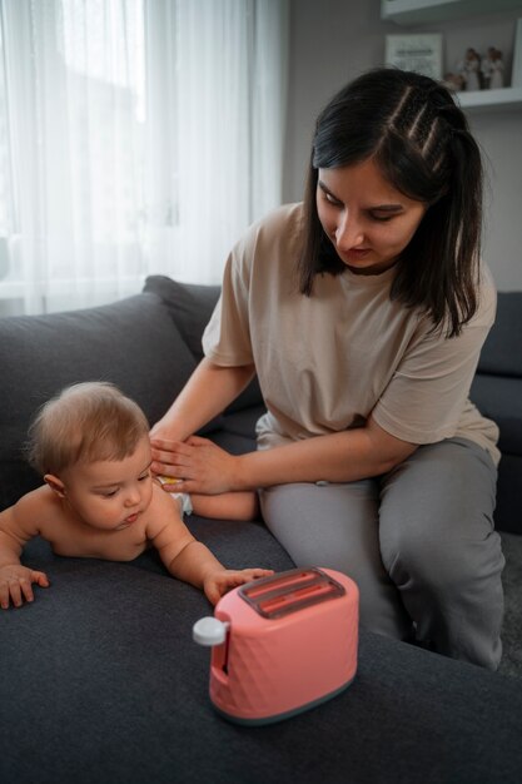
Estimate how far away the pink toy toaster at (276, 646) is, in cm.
74.2
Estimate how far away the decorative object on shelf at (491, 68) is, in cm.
268.4
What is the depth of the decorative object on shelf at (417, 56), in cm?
285.5
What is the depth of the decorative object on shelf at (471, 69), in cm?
273.6
